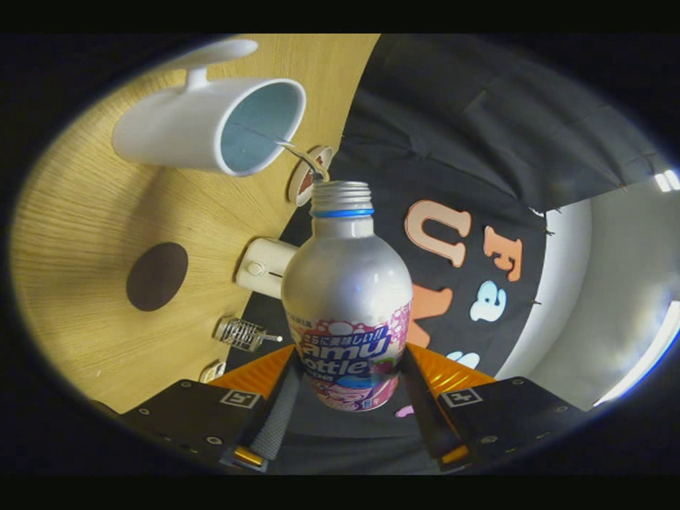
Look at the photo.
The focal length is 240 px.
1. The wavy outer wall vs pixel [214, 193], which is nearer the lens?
The camera can't see the wavy outer wall from here.
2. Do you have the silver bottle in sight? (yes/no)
yes
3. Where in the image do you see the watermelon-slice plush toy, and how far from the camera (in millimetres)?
No watermelon-slice plush toy in view, so I can't say.
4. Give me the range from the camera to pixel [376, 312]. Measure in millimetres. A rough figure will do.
around 95 mm
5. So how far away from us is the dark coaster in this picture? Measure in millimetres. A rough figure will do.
around 201 mm
